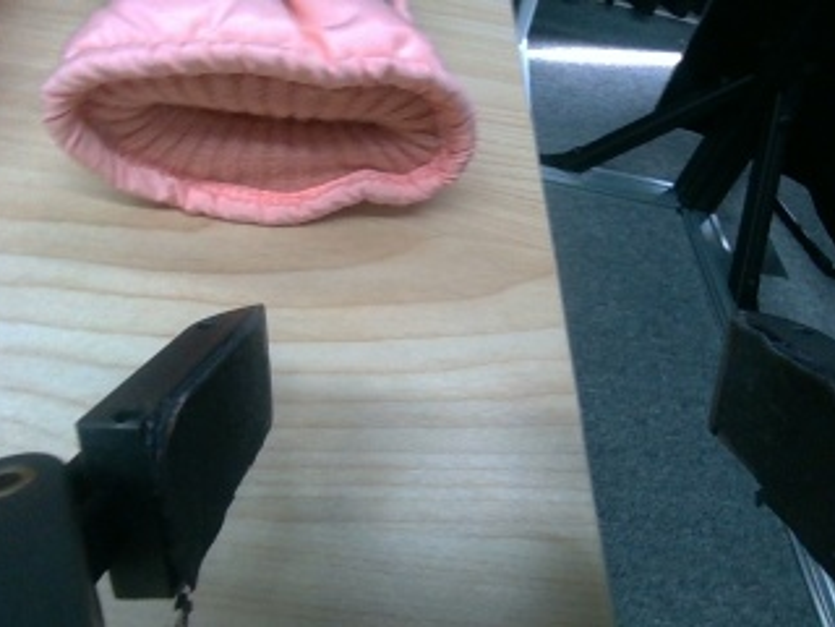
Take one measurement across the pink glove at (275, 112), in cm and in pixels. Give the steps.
Real size ≈ 9.6 cm
Endpoints: (45, 112), (468, 112)
Apparent size = 468 - 45 = 423 px
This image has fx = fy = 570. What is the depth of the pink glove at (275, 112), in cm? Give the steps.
Depth = focal length × real size / apparent size = 570 × 9.6 / 423 = 12.9 cm
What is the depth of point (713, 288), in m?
1.132
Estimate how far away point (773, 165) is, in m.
1.039
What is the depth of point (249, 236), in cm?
15.3
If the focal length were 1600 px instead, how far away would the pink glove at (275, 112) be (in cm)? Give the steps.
Depth = focal length × real size / apparent size = 1600 × 9.6 / 423 = 36.3 cm
